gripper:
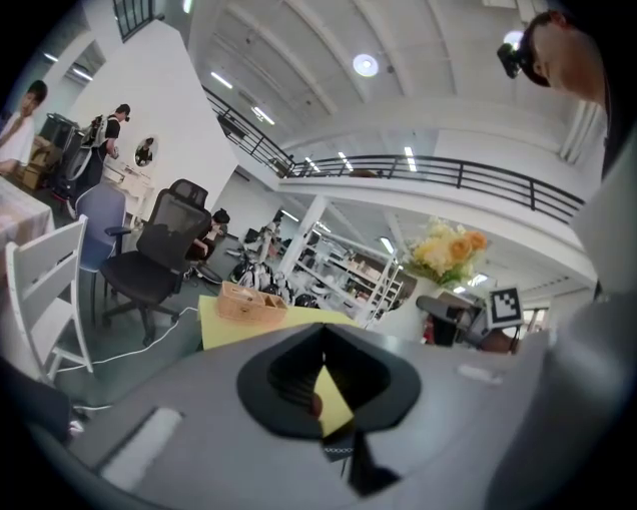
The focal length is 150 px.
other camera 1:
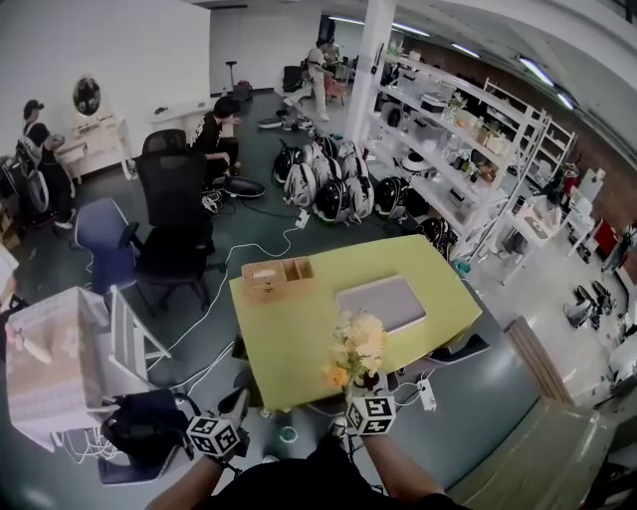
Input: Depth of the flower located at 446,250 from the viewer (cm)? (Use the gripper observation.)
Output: 21cm
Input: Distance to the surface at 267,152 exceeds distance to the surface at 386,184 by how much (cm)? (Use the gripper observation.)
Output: 213cm
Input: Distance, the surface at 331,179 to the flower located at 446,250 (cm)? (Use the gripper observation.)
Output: 355cm
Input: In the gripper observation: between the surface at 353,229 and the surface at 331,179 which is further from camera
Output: the surface at 353,229
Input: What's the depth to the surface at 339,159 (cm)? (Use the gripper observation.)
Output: 378cm
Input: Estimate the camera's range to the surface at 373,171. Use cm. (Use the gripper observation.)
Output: 324cm
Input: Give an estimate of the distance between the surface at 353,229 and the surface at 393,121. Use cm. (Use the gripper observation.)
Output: 378cm
